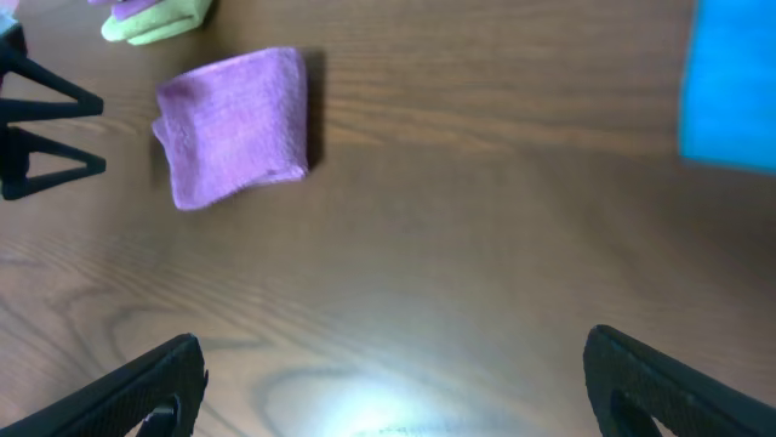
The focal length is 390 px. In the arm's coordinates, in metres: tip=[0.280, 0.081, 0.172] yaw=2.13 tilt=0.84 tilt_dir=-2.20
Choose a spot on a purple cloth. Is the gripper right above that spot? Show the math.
Purple cloth: pixel (230, 128)
Where the gripper would land: (492, 357)
Gap right in the picture: about -0.208 m
Gap up in the picture: about 0.194 m
Picture right, in the arm's axes = (cos(yaw), sin(yaw)) = (cos(2.13), sin(2.13)) = (-0.531, 0.848)
Picture up, in the arm's axes = (-sin(yaw), cos(yaw)) = (-0.848, -0.531)
Move = gap right * picture right + gap up * picture up = -0.208 * (-0.531, 0.848) + 0.194 * (-0.848, -0.531) = (-0.054, -0.279) m
Target = tip + move = (0.280, 0.081) + (-0.054, -0.279) = (0.226, -0.198) m
Distance to move = sqrt((-0.054)^2 + (-0.279)^2) = 0.284 m
Lined up (within 0.02 m)? 0.284 >= 0.02, so no
